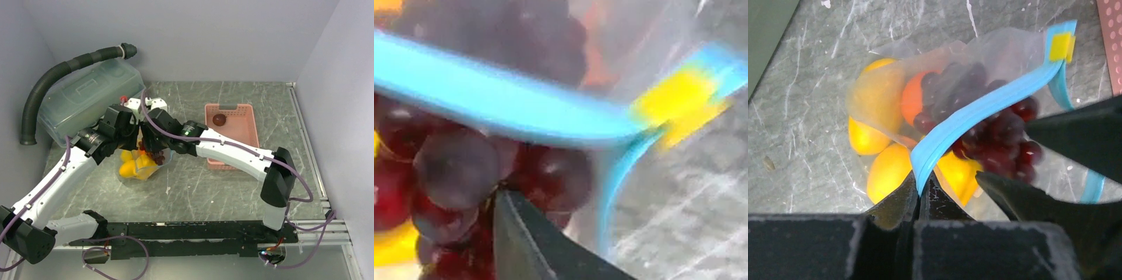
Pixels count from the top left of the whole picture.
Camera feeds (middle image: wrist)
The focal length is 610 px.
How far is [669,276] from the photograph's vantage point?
0.336 meters

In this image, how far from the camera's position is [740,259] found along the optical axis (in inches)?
13.16

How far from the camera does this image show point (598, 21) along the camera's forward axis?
0.329 m

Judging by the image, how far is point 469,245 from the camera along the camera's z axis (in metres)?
0.159

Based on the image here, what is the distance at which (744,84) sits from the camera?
329 millimetres

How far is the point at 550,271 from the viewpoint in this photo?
0.092 metres

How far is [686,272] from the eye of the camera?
1.101 ft
